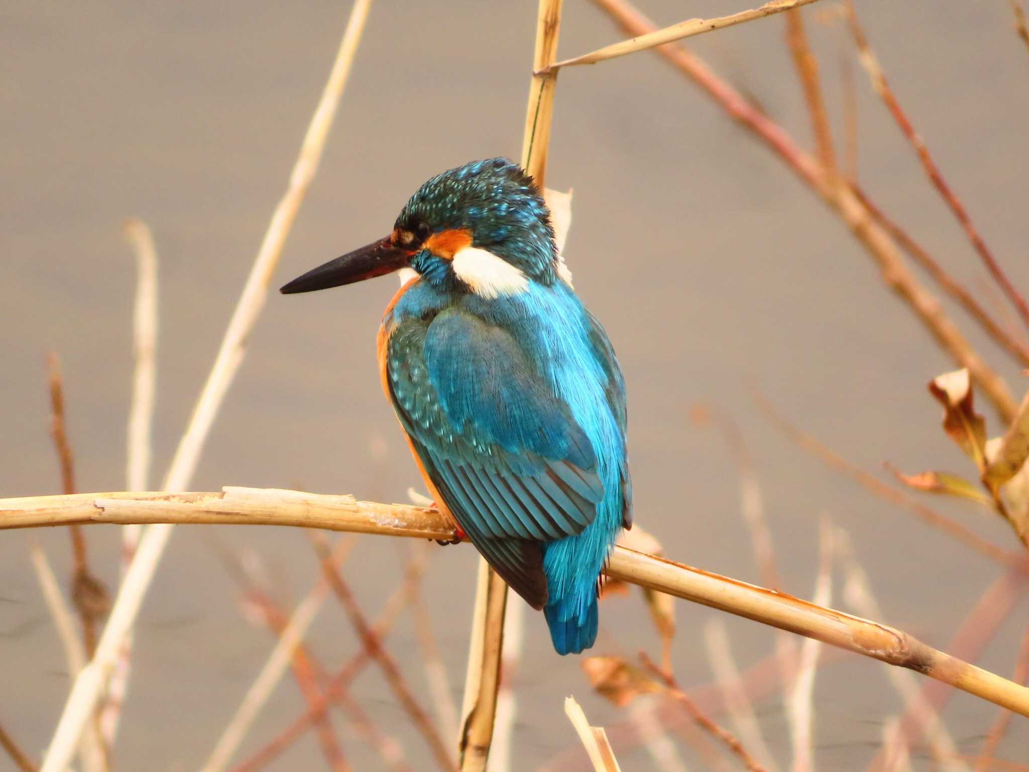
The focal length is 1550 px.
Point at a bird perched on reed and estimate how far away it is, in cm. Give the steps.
Position in the image: (504, 385)
Edges: (434, 179), (591, 645)
Span in the image = sqrt((591 - 434)**2 + (645 - 179)**2) = 492 px
True span ~ 12.0 cm
Depth = focal length * true span / span in the image = 1550 * 12.0 / 492 = 37.8 cm
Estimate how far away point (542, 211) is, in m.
0.398
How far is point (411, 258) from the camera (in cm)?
40.7
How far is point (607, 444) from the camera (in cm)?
37.2
